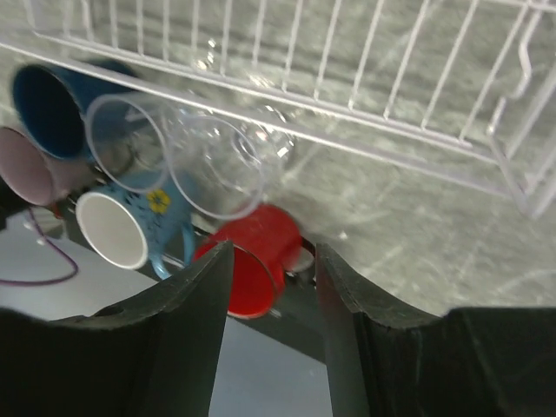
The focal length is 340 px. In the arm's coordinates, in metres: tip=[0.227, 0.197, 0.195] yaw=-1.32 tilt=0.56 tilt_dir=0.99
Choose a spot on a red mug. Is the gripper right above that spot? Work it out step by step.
Red mug: at (267, 239)
Where the gripper would land: (361, 140)
Offset right in the image: about -0.067 m
Offset up in the image: about -0.085 m
Image right, in the arm's axes = (cos(yaw), sin(yaw)) = (cos(-1.32), sin(-1.32)) = (0.248, -0.969)
Image up, in the arm's axes = (-sin(yaw), cos(yaw)) = (0.969, 0.248)
Move = offset right * image right + offset up * image up = -0.067 * (0.248, -0.969) + (-0.085) * (0.969, 0.248) = (-0.099, 0.044) m
New position = tip + move = (0.227, 0.197) + (-0.099, 0.044) = (0.128, 0.241) m
Distance to move = sqrt((-0.099)^2 + 0.044^2) = 0.108 m
Lined up (within 0.02 m)? 0.108 >= 0.02, so no
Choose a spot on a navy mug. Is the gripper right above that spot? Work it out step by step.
Navy mug: at (53, 95)
Where the gripper would land: (361, 140)
Offset right in the image: about -0.294 m
Offset up in the image: about 0.032 m
Image right, in the arm's axes = (cos(yaw), sin(yaw)) = (cos(-1.32), sin(-1.32)) = (0.248, -0.969)
Image up, in the arm's axes = (-sin(yaw), cos(yaw)) = (0.969, 0.248)
Move = offset right * image right + offset up * image up = -0.294 * (0.248, -0.969) + 0.032 * (0.969, 0.248) = (-0.042, 0.293) m
New position = tip + move = (0.227, 0.197) + (-0.042, 0.293) = (0.185, 0.490) m
Distance to move = sqrt((-0.042)^2 + 0.293^2) = 0.296 m
Lined up (within 0.02 m)? 0.296 >= 0.02, so no
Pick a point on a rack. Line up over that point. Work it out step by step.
Rack: at (493, 67)
Where the gripper would land: (361, 140)
Offset right in the image: about 0.087 m
Offset up in the image: about 0.062 m
Image right, in the arm's axes = (cos(yaw), sin(yaw)) = (cos(-1.32), sin(-1.32)) = (0.248, -0.969)
Image up, in the arm's axes = (-sin(yaw), cos(yaw)) = (0.969, 0.248)
Move = offset right * image right + offset up * image up = 0.087 * (0.248, -0.969) + 0.062 * (0.969, 0.248) = (0.082, -0.069) m
New position = tip + move = (0.227, 0.197) + (0.082, -0.069) = (0.309, 0.128) m
Distance to move = sqrt(0.082^2 + (-0.069)^2) = 0.107 m
Lined up to begin with (within 0.02 m)? 0.107 >= 0.02, so no
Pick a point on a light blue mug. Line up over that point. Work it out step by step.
Light blue mug: at (116, 210)
Where the gripper would land: (361, 140)
Offset right in the image: about -0.210 m
Offset up in the image: about -0.067 m
Image right, in the arm's axes = (cos(yaw), sin(yaw)) = (cos(-1.32), sin(-1.32)) = (0.248, -0.969)
Image up, in the arm's axes = (-sin(yaw), cos(yaw)) = (0.969, 0.248)
Move = offset right * image right + offset up * image up = -0.210 * (0.248, -0.969) + (-0.067) * (0.969, 0.248) = (-0.117, 0.187) m
New position = tip + move = (0.227, 0.197) + (-0.117, 0.187) = (0.110, 0.384) m
Distance to move = sqrt((-0.117)^2 + 0.187^2) = 0.221 m
Lined up to begin with (within 0.02 m)? 0.221 >= 0.02, so no
